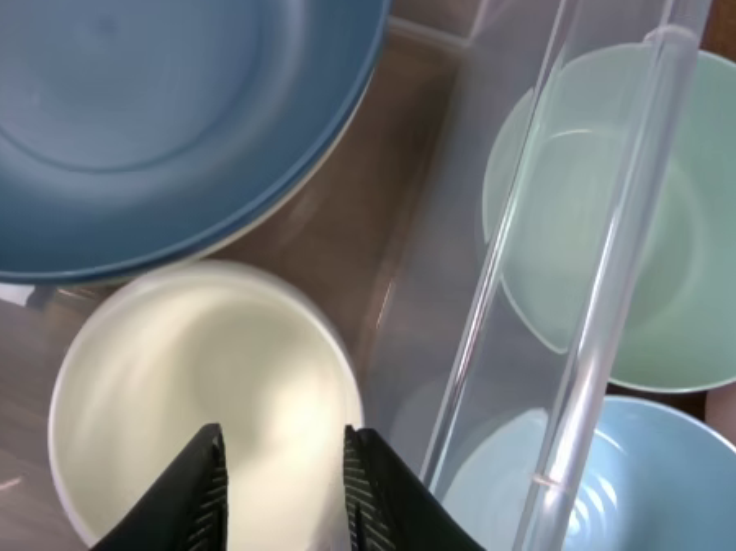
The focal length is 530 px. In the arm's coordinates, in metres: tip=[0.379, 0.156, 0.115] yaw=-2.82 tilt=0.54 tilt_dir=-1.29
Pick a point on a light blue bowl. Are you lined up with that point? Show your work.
Light blue bowl: pixel (676, 496)
Going straight down, the gripper lands at: (294, 379)
Gap right in the image ≈ 0.145 m
Gap up in the image ≈ -0.044 m
Image right, in the arm's axes = (cos(yaw), sin(yaw)) = (cos(-2.82), sin(-2.82)) = (-0.949, -0.316)
Image up, in the arm's axes = (-sin(yaw), cos(yaw)) = (0.316, -0.949)
Move = gap right × image right + gap up × image up = 0.145 × (-0.949, -0.316) + (-0.044) × (0.316, -0.949) = (-0.152, -0.004) m
Target = tip + move = (0.379, 0.156) + (-0.152, -0.004) = (0.227, 0.152) m
Length of the move = √((-0.152)² + (-0.004)²) = 0.152 m
Lined up (within 0.02 m)? 0.152 ≥ 0.02, so no
